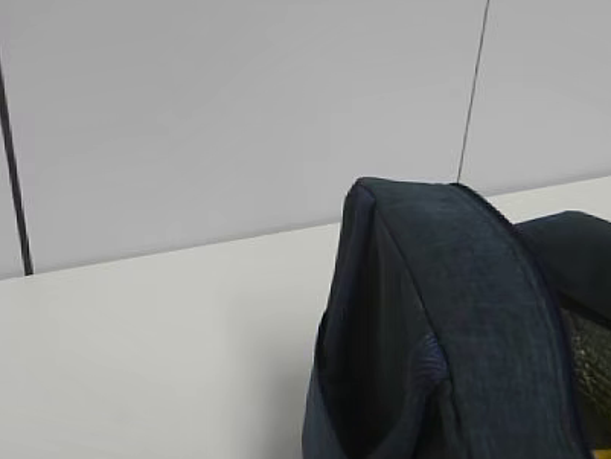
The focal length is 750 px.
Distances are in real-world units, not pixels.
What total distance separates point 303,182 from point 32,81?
0.732ft

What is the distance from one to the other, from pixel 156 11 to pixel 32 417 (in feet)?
0.886

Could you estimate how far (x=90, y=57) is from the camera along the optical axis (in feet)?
1.681

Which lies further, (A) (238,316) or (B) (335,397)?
(A) (238,316)

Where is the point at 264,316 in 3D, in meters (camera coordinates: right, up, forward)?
(-0.029, -0.061, 0.524)

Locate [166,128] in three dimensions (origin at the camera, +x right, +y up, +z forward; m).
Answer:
(-0.101, 0.073, 0.559)

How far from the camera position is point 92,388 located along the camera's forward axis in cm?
46.3

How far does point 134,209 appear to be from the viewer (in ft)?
1.904

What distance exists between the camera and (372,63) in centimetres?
60.2

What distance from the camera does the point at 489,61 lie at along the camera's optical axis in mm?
648

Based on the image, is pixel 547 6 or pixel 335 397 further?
pixel 547 6

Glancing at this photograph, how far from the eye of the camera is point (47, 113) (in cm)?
51.9

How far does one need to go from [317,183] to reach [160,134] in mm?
144

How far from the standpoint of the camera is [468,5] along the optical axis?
612 mm

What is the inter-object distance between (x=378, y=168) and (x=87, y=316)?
0.917ft

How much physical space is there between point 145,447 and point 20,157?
0.727 feet

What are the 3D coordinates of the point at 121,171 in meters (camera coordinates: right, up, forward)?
(-0.134, 0.042, 0.560)

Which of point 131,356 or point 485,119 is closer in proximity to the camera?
point 131,356

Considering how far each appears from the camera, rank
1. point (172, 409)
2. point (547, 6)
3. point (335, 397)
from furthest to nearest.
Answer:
1. point (547, 6)
2. point (172, 409)
3. point (335, 397)

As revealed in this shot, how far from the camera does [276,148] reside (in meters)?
0.606

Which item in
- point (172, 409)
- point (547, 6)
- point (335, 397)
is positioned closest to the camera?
point (335, 397)

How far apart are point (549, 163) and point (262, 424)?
0.444m

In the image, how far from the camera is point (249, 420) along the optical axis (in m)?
0.448
